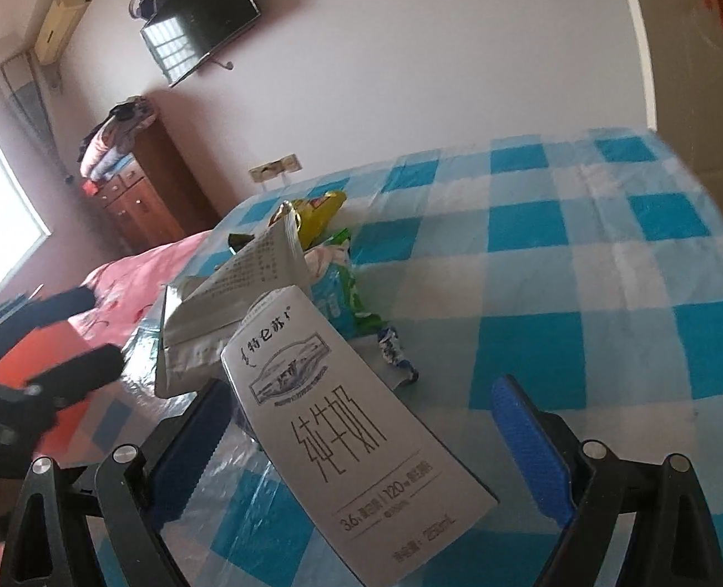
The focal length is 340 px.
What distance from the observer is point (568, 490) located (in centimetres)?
6.0

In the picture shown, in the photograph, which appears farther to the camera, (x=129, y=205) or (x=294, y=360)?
(x=129, y=205)

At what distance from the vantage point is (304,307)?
153 mm

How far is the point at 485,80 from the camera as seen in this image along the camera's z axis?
40.43 inches

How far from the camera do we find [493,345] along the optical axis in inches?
6.52

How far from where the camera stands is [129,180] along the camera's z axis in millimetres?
1702

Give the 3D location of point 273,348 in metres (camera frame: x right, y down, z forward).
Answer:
(-0.038, 0.024, 0.144)

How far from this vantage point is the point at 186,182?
1889mm

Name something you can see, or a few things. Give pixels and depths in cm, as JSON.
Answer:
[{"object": "blue-and-white checked cloth", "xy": [612, 265], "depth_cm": 16.1}]

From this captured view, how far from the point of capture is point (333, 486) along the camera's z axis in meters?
0.104

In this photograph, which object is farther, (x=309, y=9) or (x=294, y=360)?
(x=309, y=9)

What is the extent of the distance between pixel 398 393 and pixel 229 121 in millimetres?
1814

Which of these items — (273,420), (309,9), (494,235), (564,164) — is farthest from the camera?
(309,9)

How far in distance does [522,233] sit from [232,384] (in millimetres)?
199

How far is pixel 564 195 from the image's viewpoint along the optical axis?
22.1 cm

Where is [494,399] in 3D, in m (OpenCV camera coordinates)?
(0.046, 0.037, 0.109)

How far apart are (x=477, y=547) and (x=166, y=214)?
2.202 meters

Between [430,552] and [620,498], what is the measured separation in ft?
0.208
